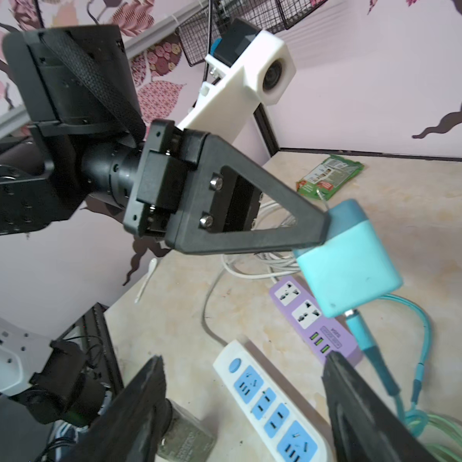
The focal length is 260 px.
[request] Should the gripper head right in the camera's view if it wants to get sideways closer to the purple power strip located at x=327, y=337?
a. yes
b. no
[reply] a
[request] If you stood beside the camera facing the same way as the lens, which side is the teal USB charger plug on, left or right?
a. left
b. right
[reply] b
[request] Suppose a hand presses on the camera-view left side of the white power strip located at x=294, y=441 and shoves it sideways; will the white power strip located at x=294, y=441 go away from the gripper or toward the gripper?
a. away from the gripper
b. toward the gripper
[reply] a
